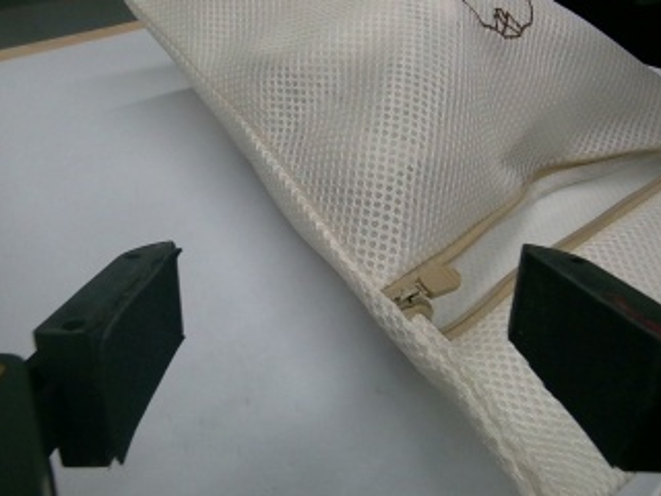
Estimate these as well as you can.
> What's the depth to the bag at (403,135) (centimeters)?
20.9 centimeters
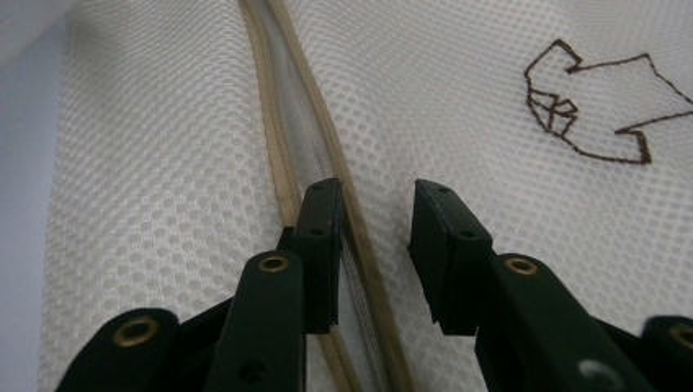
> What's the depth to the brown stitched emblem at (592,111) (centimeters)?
13.6 centimeters
